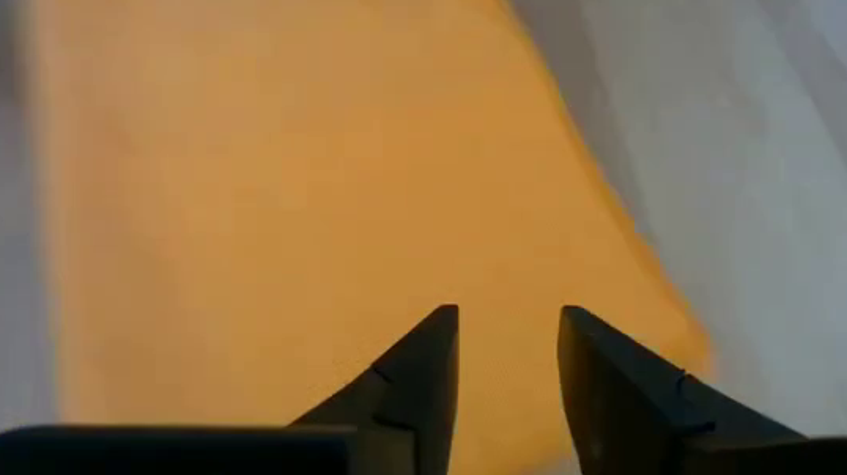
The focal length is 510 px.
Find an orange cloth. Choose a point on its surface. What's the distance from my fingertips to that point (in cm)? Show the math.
Where the fingertips would meet: pixel (510, 333), depth ≈ 11.0 cm
Orange cloth: pixel (320, 175), depth ≈ 20.4 cm
Forward = object depth - fingertip depth = 20.4 - 11.0 = 9.4 cm
Right of the fingertips ≈ -6.7 cm
Down from the fingertips ≈ -4.7 cm
Straight-line distance = √(forward² + right² + down²) = √(9.4² + (-6.7)² + (-4.7)²) = 12.5 cm
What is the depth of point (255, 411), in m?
0.167
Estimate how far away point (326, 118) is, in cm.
21.6
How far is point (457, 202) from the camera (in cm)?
20.2
